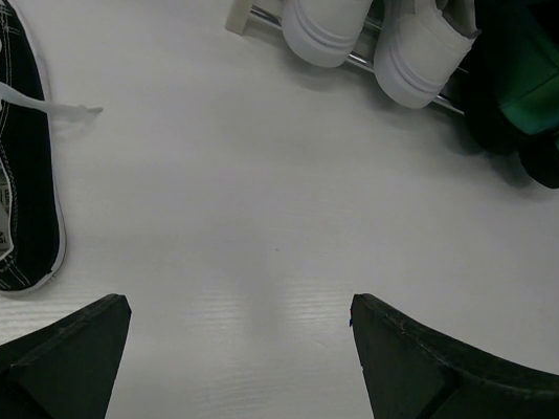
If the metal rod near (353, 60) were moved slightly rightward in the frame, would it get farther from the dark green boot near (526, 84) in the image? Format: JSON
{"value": "no"}
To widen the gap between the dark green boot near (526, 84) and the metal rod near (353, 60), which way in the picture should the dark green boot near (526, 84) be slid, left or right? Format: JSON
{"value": "right"}
